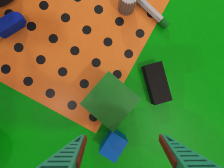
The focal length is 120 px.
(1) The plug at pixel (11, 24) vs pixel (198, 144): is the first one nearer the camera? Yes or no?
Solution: yes
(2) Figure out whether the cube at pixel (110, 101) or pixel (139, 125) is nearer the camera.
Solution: Should be the cube at pixel (110, 101).
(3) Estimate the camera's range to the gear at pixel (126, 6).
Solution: 14.1 cm.
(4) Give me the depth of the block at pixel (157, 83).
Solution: Somewhere near 14.7 cm.
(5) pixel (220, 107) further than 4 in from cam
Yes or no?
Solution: yes
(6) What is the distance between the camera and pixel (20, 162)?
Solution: About 15.0 cm.
